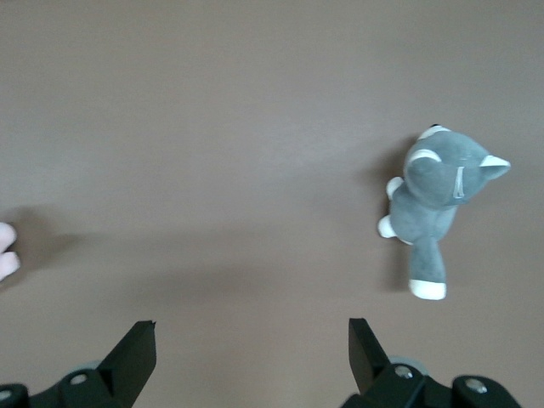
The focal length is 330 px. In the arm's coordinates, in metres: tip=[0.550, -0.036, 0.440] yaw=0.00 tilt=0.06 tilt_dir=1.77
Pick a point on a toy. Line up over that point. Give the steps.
Toy: pixel (448, 167)
Going straight down, the gripper lands at: (269, 224)
Offset right in the image ≈ 0.255 m
Offset up in the image ≈ 0.092 m
Image right, in the arm's axes = (cos(yaw), sin(yaw)) = (cos(0.00), sin(0.00)) = (1.000, 0.000)
Image up, in the arm's axes = (-sin(yaw), cos(yaw)) = (0.000, 1.000)
Move = offset right × image right + offset up × image up = 0.255 × (1.000, 0.000) + 0.092 × (0.000, 1.000) = (0.255, 0.092) m
Goal = tip + move = (0.550, -0.036) + (0.255, 0.092) = (0.805, 0.056) m
Distance to move = √(0.255² + 0.092²) = 0.271 m
Lined up before the move (within 0.02 m)? 0.271 ≥ 0.02, so no
